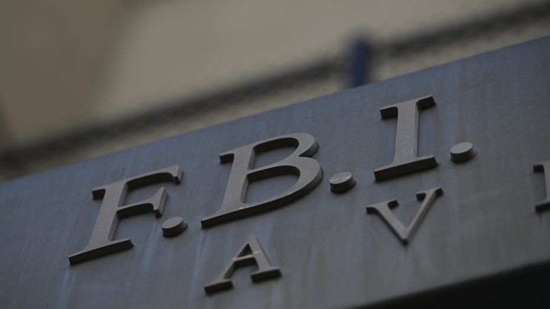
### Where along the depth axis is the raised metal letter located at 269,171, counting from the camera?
From the lens, the raised metal letter located at 269,171 is about 2.1m away.

